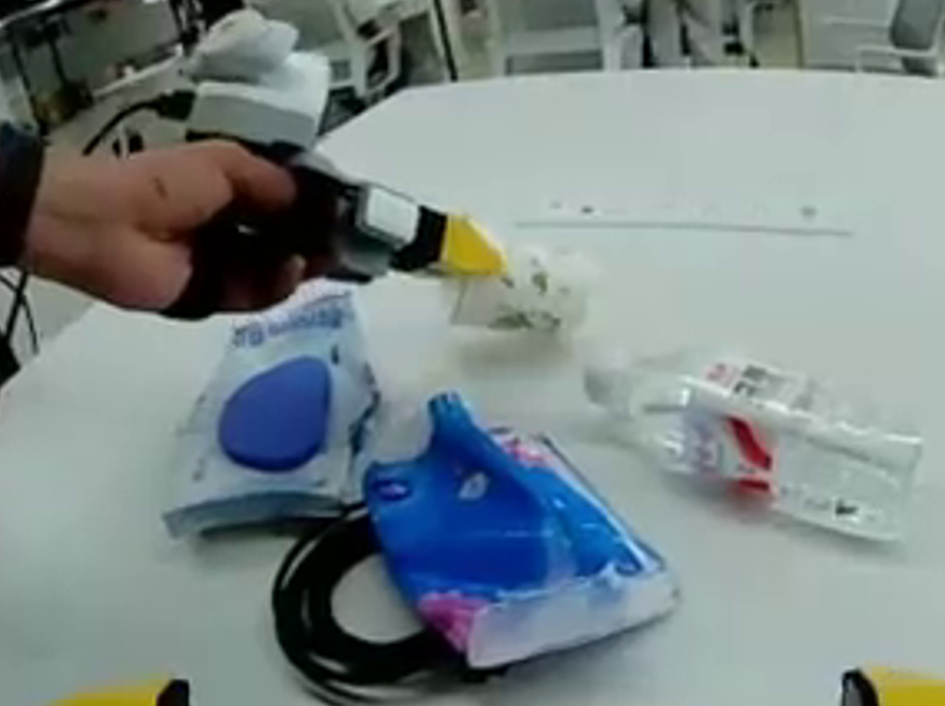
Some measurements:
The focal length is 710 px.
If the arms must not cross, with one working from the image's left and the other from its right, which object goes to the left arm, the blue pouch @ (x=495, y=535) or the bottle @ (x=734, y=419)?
the blue pouch
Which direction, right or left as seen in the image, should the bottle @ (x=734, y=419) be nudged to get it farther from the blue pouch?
right
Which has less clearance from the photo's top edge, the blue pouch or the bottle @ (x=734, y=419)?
the bottle
